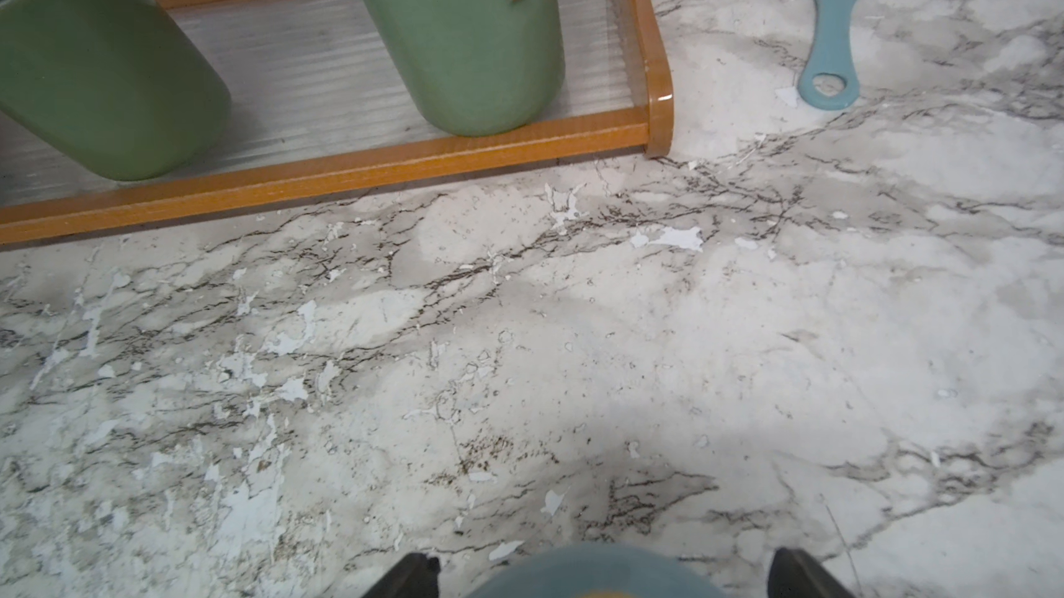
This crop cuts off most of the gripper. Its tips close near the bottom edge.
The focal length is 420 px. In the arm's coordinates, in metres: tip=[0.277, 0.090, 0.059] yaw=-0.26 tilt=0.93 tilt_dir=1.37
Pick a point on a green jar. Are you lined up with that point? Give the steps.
Green jar: pixel (473, 43)
Spot straight below the gripper: (615, 582)
Gap right in the picture ≈ -0.052 m
Gap up in the picture ≈ 0.169 m
Picture right, in the arm's axes = (cos(yaw), sin(yaw)) = (cos(-0.26), sin(-0.26)) = (0.966, -0.257)
Picture up, in the arm's axes = (-sin(yaw), cos(yaw)) = (0.257, 0.966)
Move = gap right · picture right + gap up · picture up = -0.052 · (0.966, -0.257) + 0.169 · (0.257, 0.966) = (-0.007, 0.177) m
New position = tip + move = (0.277, 0.090) + (-0.007, 0.177) = (0.270, 0.267) m
Length of the move = √((-0.007)² + 0.177²) = 0.177 m
Lined up (within 0.02 m)? 0.177 ≥ 0.02, so no
